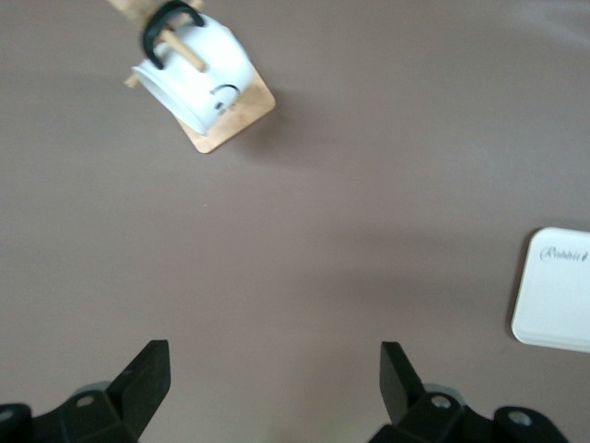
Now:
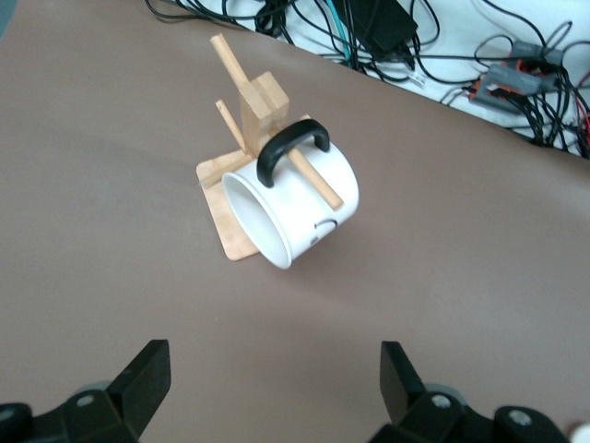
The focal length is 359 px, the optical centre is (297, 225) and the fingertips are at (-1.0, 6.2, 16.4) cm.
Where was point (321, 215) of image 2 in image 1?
[213, 83]
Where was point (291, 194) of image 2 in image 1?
[181, 70]
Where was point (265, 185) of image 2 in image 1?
[159, 69]
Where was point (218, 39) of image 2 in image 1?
out of view
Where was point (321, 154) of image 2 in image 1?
[199, 29]
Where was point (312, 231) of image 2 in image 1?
[212, 98]
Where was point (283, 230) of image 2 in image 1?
[186, 105]
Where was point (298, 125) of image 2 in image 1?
[163, 8]
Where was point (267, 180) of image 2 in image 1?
[157, 63]
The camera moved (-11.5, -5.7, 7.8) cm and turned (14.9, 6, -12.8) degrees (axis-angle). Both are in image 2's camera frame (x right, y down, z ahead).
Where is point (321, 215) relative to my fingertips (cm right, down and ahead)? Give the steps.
Match in image 1: (213, 83)
Lens distortion: small
Without the rotation = (213, 83) rotated by (-14.9, -6, 12.8) degrees = (202, 162)
Parallax in x = 202 - 321 = -119 px
Pixels from centre = 202 - 297 = -95 px
Depth = (focal length * move right - pixels from centre * move ahead) / parallax = (359 * (-11.5) - (-95) * 7.8) / (-119) = (-4128.5 - (-741)) / (-119) = -3387.5 / (-119) = 28.5 cm
Right of the camera = (x - centre x) * depth / focal length = (321 - 297) * 28.5 / 359 = 1.9 cm
Down from the camera = (y - centre y) * depth / focal length = (215 - 225) * 28.5 / 359 = -0.8 cm
From the fingertips = (right, down, depth) - fingertips = (1.9, -0.8, 28.5) - (-1.0, 6.2, 16.4) = (2.9, -7.0, 12.1) cm
If I closed now, would that point be between the fingertips? no
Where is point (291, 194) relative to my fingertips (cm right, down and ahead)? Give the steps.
Match in image 1: (181, 70)
Lens distortion: small
Without the rotation = (181, 70) rotated by (-14.9, -6, 12.8) degrees = (176, 144)
Parallax in x = 176 - 291 = -115 px
Pixels from centre = 176 - 297 = -121 px
Depth = (focal length * move right - pixels from centre * move ahead) / parallax = (359 * (-11.5) - (-121) * 7.8) / (-115) = (-4128.5 - (-943.8)) / (-115) = -3184.7 / (-115) = 27.7 cm
Right of the camera = (x - centre x) * depth / focal length = (291 - 297) * 27.7 / 359 = -0.5 cm
Down from the camera = (y - centre y) * depth / focal length = (194 - 225) * 27.7 / 359 = -2.4 cm
From the fingertips = (right, down, depth) - fingertips = (-0.5, -2.4, 27.7) - (-1.0, 6.2, 16.4) = (0.5, -8.6, 11.3) cm
If I closed now, would that point be between the fingertips? no
